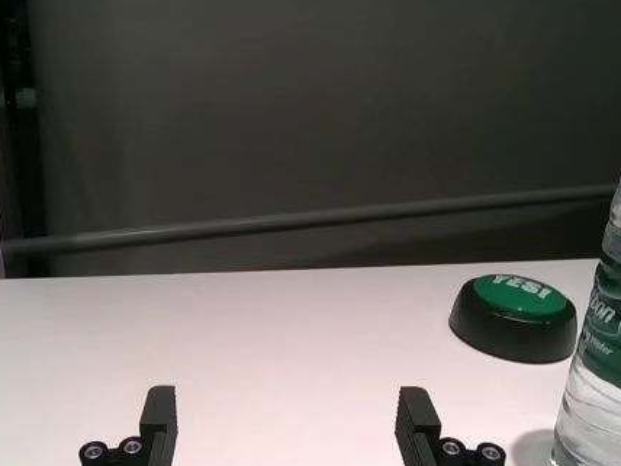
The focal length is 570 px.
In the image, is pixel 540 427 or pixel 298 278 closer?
pixel 540 427

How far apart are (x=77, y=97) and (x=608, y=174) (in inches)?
39.61

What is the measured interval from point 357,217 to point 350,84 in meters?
0.217

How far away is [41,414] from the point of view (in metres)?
0.299

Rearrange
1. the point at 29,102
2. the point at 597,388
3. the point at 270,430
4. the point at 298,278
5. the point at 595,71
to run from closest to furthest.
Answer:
the point at 597,388, the point at 270,430, the point at 298,278, the point at 29,102, the point at 595,71

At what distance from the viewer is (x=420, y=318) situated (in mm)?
443

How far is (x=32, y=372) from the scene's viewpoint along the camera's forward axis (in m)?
0.335

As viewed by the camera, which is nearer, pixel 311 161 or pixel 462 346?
pixel 462 346

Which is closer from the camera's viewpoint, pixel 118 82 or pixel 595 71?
pixel 118 82

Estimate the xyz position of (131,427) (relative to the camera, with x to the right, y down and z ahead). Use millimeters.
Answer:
(-97, 105, 296)

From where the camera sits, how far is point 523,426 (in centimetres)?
32.8

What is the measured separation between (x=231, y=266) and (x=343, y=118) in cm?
30.0

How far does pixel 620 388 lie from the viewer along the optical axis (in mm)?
249

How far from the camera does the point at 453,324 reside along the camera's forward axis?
0.422 meters

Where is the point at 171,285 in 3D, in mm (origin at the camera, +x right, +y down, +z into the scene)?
(-116, 44, 468)

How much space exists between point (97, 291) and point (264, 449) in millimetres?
221

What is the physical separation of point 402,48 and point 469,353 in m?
0.643

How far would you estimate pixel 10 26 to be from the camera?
71.3 cm

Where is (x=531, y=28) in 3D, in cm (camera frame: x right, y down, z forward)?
(36.9, -34.3, 99.7)

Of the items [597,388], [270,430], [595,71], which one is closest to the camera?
[597,388]

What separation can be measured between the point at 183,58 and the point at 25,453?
2.103 feet

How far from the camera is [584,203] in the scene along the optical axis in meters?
1.150

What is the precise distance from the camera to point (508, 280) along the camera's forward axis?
418 mm
